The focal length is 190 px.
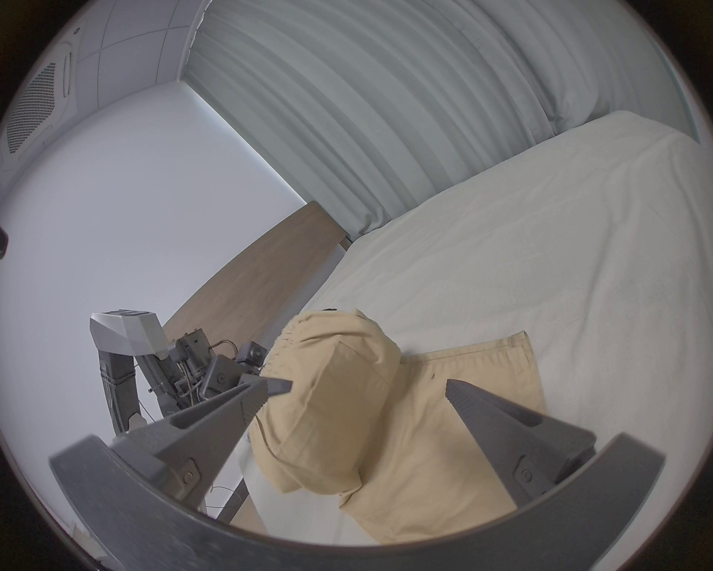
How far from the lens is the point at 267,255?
1.082 metres

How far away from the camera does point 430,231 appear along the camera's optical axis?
0.679m

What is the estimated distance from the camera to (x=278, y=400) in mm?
156

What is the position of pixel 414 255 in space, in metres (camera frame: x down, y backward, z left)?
(-0.103, -0.627, -0.197)

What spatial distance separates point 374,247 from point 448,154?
64.8 cm

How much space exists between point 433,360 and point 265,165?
168.6cm

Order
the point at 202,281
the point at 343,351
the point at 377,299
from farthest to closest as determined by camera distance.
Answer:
the point at 202,281 → the point at 377,299 → the point at 343,351

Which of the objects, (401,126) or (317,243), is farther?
(317,243)

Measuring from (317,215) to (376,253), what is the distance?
0.712m

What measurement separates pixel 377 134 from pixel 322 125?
0.363 metres

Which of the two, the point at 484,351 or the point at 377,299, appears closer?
the point at 484,351

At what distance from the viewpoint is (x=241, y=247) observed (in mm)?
1051

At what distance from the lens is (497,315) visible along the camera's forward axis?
25.7 centimetres

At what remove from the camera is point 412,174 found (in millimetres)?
1003

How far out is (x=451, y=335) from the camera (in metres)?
0.300

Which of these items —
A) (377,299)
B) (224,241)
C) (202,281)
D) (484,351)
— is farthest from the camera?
(224,241)

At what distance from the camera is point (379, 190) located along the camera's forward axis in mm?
1170

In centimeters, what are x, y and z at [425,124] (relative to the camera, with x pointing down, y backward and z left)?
(-82.7, -77.1, -35.8)

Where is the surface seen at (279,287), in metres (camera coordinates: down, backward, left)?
(0.009, -1.074, 0.441)

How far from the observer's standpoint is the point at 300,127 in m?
1.034

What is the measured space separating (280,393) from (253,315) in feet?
3.000

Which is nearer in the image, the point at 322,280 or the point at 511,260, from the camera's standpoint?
the point at 511,260

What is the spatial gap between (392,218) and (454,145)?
1.947 ft
